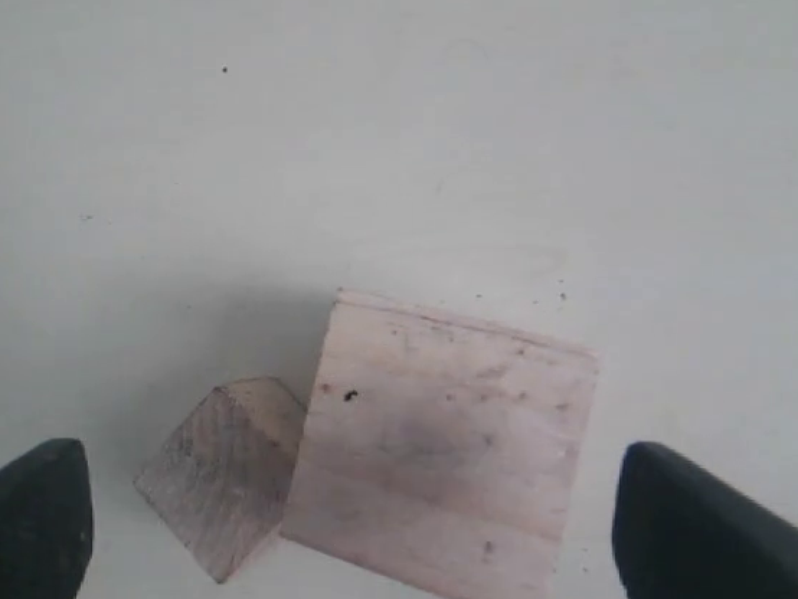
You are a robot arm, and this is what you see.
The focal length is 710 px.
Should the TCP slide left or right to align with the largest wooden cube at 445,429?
Right.
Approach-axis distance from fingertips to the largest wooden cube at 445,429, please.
34 millimetres.
